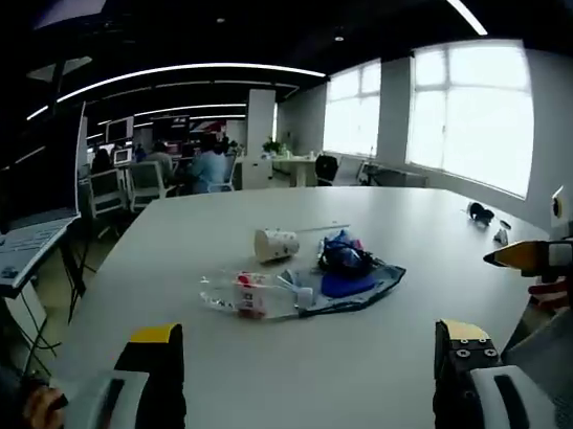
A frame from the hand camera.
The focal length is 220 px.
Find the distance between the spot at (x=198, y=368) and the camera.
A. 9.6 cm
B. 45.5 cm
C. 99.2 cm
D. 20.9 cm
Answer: D
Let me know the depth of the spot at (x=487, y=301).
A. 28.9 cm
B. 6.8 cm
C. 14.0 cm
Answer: A
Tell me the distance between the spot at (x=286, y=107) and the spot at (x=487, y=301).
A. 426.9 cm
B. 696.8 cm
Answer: B
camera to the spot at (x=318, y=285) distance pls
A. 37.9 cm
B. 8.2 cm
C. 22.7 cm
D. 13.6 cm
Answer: A
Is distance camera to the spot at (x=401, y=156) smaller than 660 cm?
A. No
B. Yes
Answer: B
